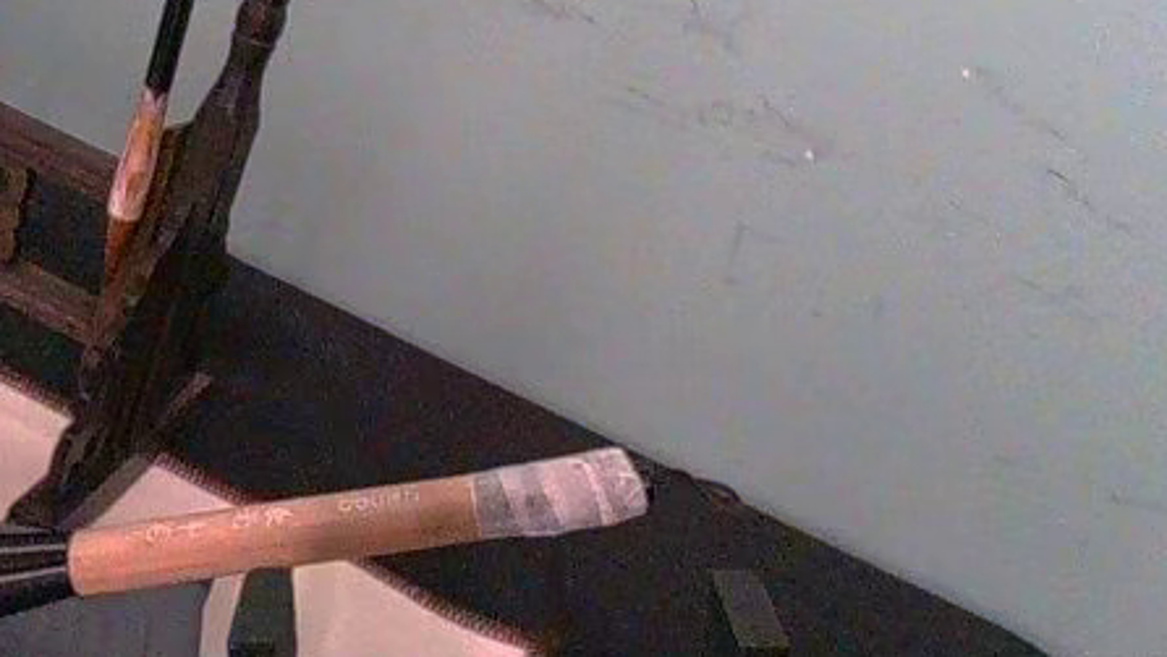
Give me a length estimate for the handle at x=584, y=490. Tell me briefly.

11 centimetres or so.

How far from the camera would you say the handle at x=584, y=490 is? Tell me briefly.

Somewhere near 20 centimetres.

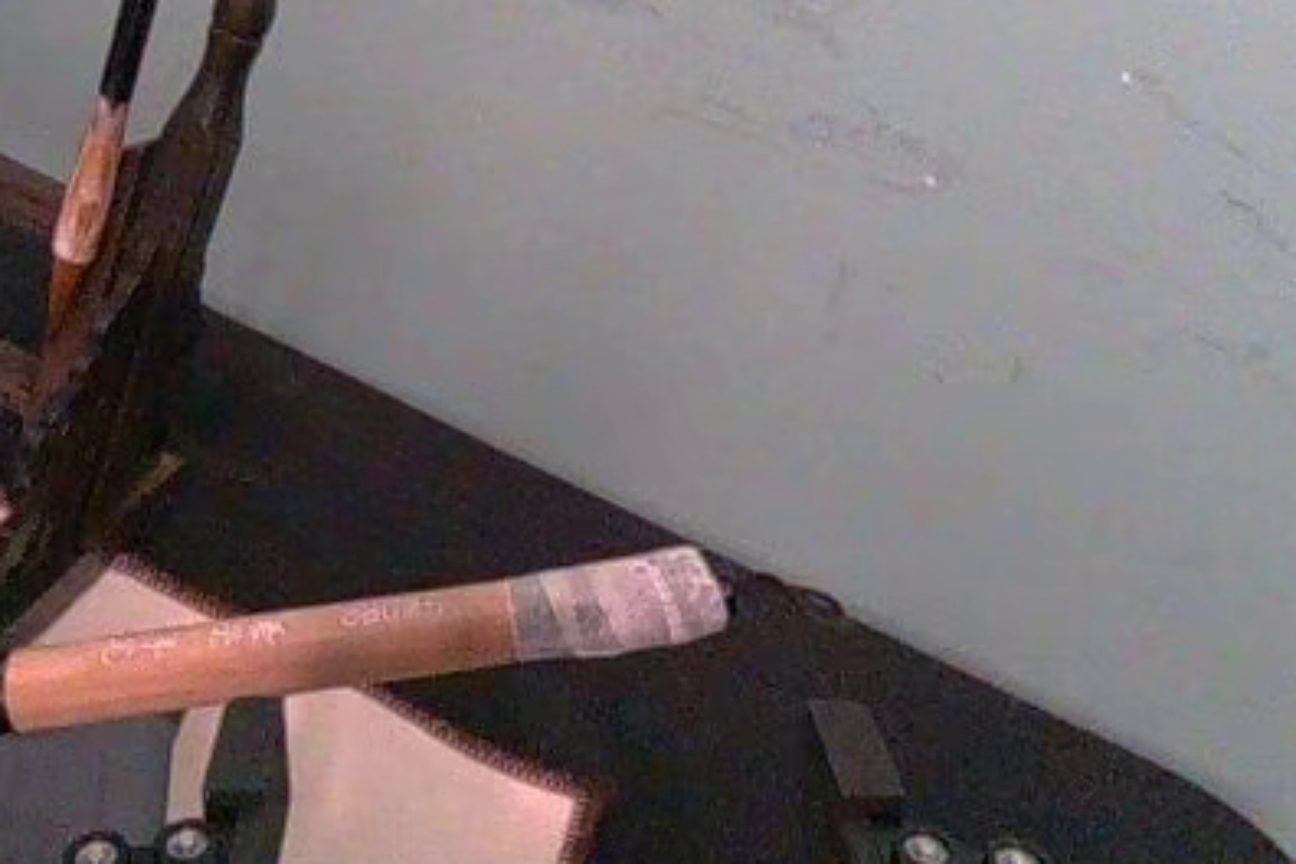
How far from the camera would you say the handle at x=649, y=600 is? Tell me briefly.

Somewhere near 20 centimetres.

